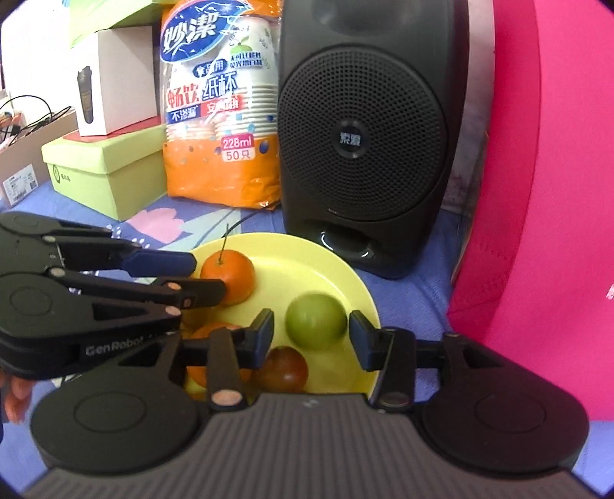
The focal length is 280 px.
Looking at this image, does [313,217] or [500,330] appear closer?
[500,330]

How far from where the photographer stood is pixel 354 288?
195mm

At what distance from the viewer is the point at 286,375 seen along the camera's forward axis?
146mm

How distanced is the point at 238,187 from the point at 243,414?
254mm

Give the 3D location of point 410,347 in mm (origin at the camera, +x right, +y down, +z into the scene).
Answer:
(32, 32, 82)

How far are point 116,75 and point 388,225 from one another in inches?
15.17

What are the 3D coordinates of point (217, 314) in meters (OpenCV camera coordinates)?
(-0.067, 0.051, 0.196)

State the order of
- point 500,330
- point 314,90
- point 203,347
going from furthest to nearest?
1. point 314,90
2. point 500,330
3. point 203,347

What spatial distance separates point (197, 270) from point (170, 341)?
15.0cm

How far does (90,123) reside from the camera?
288 millimetres

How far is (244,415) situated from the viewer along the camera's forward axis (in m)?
0.050

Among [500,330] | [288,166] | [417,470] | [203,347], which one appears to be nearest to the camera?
[417,470]

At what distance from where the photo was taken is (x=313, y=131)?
182 mm

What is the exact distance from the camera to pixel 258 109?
25.3 cm

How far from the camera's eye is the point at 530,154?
89 millimetres

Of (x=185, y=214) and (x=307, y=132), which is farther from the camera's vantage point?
(x=185, y=214)

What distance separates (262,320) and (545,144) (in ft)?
0.459

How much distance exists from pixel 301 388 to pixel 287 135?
6.62 inches

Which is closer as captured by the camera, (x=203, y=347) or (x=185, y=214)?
(x=203, y=347)

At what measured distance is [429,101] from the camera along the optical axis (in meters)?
0.138

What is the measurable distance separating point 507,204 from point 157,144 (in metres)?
0.348

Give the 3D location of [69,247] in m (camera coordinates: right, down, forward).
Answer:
(-0.121, 0.001, 0.106)

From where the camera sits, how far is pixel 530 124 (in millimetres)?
87
